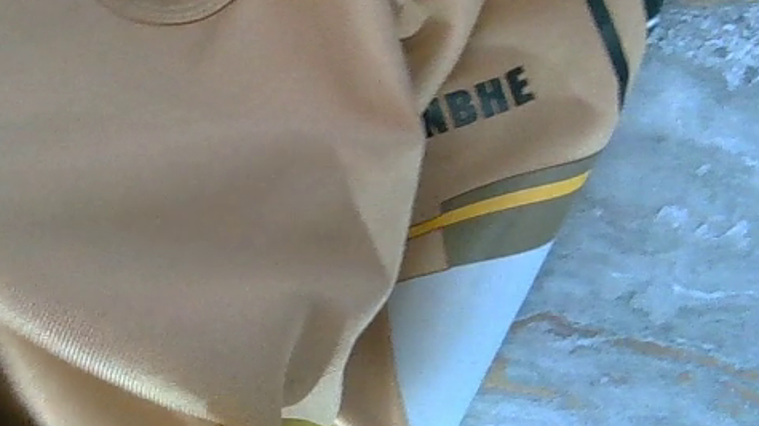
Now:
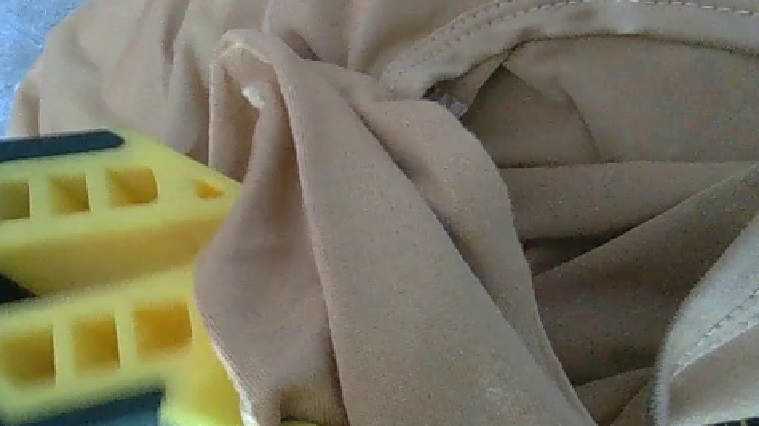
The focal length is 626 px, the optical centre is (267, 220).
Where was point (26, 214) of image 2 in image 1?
out of view
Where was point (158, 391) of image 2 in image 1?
moved
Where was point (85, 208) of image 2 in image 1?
out of view
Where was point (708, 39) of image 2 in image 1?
out of view
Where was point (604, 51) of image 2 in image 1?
out of view
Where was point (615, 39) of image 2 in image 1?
out of view
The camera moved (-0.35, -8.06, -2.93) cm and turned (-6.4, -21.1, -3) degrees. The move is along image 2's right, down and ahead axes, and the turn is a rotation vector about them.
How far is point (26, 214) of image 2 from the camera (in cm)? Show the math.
Same point in image 1: out of view, so can't triangulate
Depth by eye ≈ 12.5 cm
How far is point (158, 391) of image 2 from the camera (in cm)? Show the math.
Same point in image 1: it moved, so can't triangulate
Depth by eye ≈ 10.1 cm
